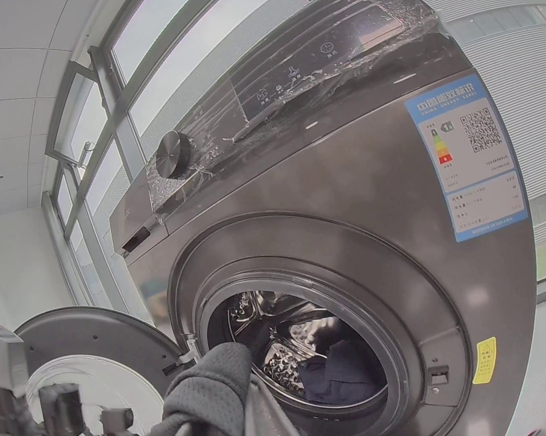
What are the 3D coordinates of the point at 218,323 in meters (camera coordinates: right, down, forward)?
(-0.089, 0.181, 0.337)

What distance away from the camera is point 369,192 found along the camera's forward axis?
171mm

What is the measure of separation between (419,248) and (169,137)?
0.277 metres

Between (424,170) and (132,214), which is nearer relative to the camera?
(424,170)

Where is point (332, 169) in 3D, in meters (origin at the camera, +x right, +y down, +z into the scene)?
(0.049, -0.040, 0.181)

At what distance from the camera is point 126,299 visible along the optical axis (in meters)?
1.962

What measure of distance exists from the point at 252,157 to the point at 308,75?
8.7cm

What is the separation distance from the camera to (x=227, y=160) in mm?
218

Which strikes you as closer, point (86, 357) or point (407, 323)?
point (407, 323)

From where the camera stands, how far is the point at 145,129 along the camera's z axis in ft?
4.622

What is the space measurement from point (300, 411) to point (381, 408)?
167mm

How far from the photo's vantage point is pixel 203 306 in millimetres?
292

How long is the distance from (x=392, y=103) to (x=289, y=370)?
622 mm

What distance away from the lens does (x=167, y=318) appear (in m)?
0.355

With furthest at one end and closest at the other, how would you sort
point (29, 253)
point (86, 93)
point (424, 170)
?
point (29, 253) → point (86, 93) → point (424, 170)

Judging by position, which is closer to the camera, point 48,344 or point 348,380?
point 48,344

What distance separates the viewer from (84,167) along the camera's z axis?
1.922 m

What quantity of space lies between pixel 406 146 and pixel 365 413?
36.3 cm

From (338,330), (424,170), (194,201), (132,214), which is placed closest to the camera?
(424,170)

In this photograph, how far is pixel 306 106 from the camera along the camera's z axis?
6.91 inches

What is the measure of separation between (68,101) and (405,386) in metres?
2.966

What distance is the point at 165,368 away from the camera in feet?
0.957

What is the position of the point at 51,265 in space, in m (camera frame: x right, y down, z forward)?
(-3.456, 0.605, 2.303)
